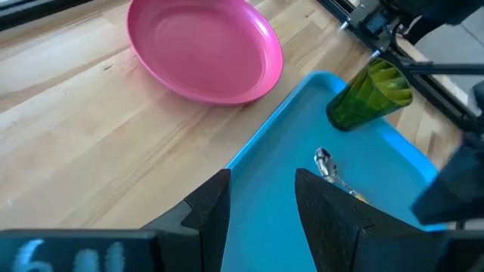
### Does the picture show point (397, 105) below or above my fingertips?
Point (397, 105) appears above the fingertips in the picture.

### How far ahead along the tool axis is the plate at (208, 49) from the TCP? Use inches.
Approx. 13.3 inches.

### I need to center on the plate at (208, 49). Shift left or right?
From what I can see, left.

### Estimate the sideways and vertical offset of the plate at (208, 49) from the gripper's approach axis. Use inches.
It's 2.8 inches to the left and 2.2 inches up.

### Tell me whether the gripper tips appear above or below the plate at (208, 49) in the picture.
In the picture, the gripper tips are below the plate at (208, 49).

